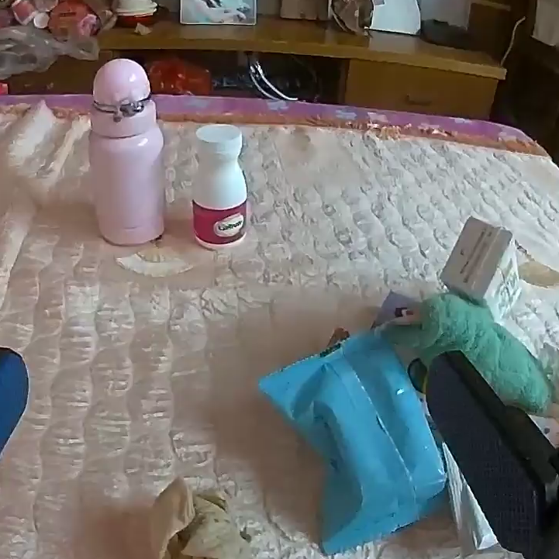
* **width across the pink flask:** 6 cm
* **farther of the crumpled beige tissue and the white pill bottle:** the white pill bottle
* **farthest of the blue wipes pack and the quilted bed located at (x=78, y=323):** the quilted bed
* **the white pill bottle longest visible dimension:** 11 cm
